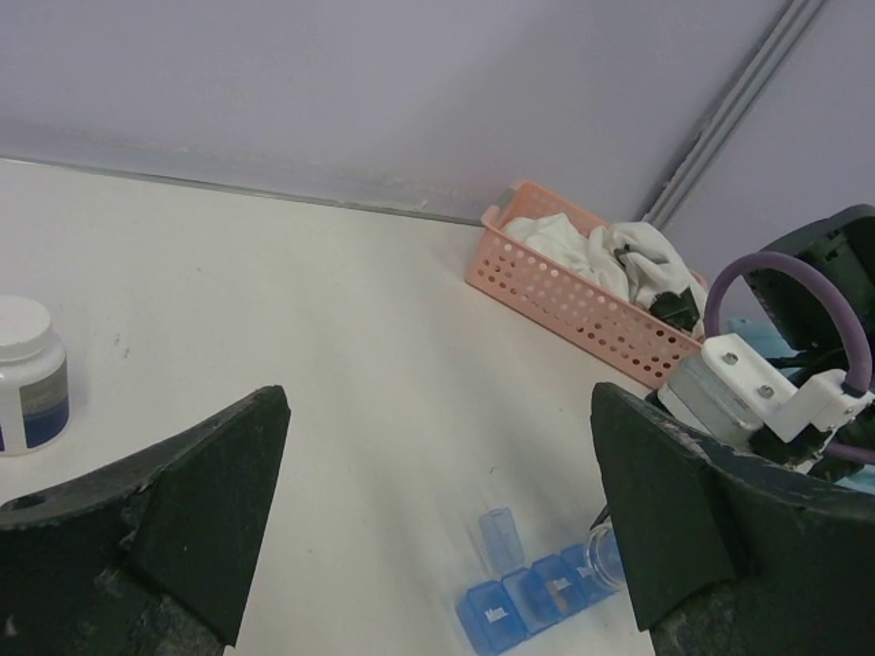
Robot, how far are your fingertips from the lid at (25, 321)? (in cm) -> 25.8 cm
